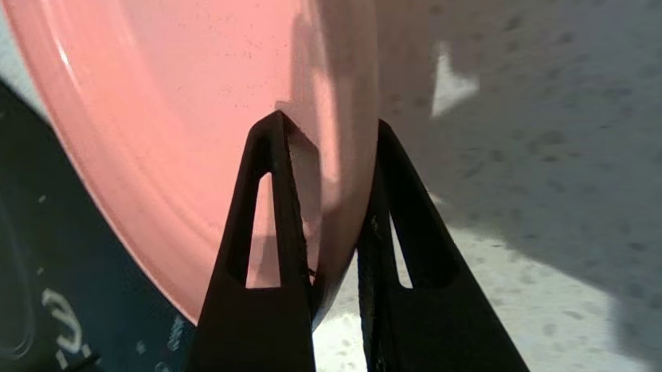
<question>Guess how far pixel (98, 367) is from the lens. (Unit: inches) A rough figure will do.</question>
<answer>about 13 in</answer>
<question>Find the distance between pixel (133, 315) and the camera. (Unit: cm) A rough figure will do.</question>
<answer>about 28 cm</answer>
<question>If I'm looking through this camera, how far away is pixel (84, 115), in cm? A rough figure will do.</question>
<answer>about 21 cm</answer>
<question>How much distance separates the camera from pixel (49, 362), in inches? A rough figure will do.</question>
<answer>about 15 in</answer>
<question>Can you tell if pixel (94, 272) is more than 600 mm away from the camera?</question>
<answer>nope</answer>
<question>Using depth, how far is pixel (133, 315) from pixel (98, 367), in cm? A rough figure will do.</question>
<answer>about 8 cm</answer>
